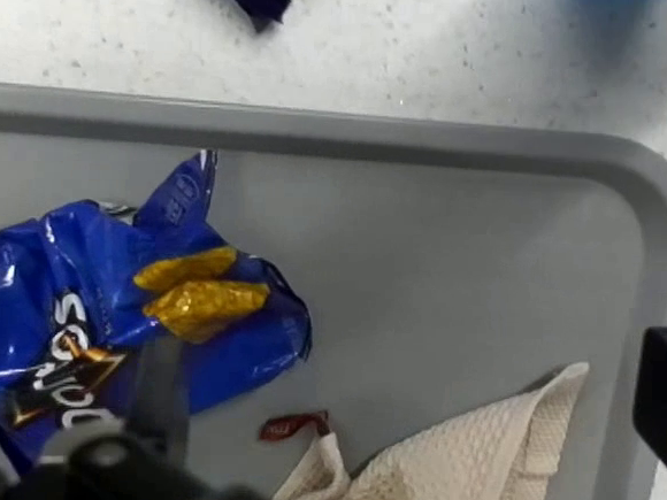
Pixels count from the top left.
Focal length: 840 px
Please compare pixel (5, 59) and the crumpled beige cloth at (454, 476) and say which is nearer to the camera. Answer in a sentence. I'd say pixel (5, 59).
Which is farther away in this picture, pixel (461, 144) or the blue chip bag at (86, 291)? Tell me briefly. Looks like pixel (461, 144).
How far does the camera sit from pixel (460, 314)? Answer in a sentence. The camera is 385 millimetres from pixel (460, 314).
